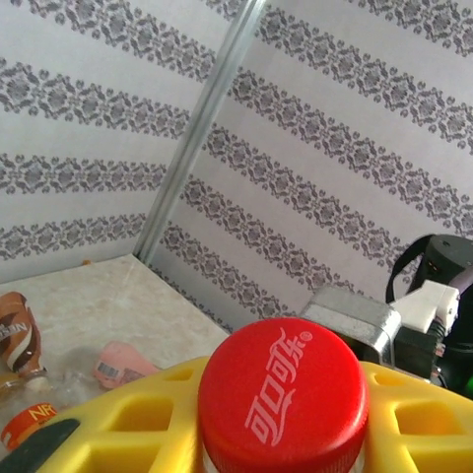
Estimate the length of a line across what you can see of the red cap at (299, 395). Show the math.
Actual span ≈ 3.0 cm
Endpoints: (199, 395), (368, 395)
Apparent span = 368 − 199 = 169 px
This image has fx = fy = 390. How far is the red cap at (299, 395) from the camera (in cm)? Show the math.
Distance = focal length × actual span ÷ apparent span = 390 × 3.0 ÷ 169 = 6.9 cm
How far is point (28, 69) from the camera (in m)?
0.522
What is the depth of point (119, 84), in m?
0.659
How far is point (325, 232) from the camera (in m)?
0.820
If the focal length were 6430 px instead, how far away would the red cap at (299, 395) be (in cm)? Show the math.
Distance = focal length × actual span ÷ apparent span = 6430 × 3.0 ÷ 169 = 114.1 cm
